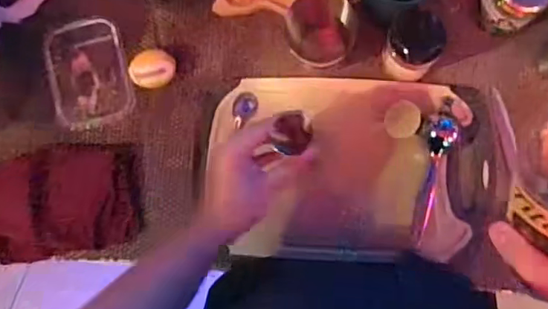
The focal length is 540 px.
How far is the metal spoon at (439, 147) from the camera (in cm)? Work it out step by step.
Opposite edges: (430, 116), (419, 244)
Physical size parallel to the image plane ~ 16.7 cm
Size in the image = sqrt((430 - 419)**2 + (244 - 116)**2) = 128 px
Depth = focal length * physical size / size in the image = 540 * 16.7 / 128 = 70.5 cm
